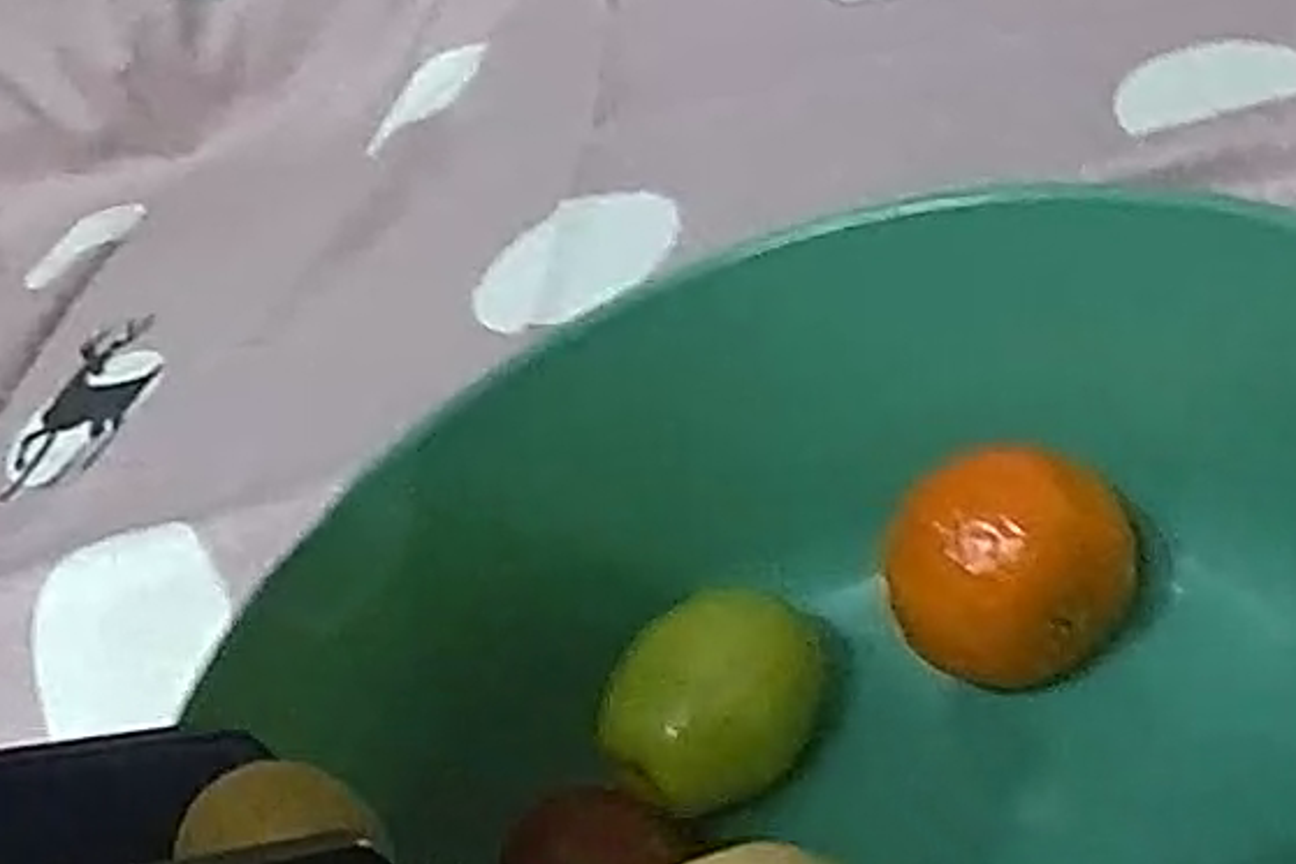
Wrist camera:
[request] From the camera's view, which of right or left makes the statement 'the orange located at (1002, 552) lies to the ___ of the green fruit located at (719, 698)' untrue?
[reply] left
[request] If the orange located at (1002, 552) were pushed straight away from the green fruit located at (719, 698), which way would it move from the camera's view, right or left?
[reply] right
[request] Treating the picture as a map oriented with south at the top, which is further south: the orange located at (1002, 552) or the green fruit located at (719, 698)?
[reply] the orange
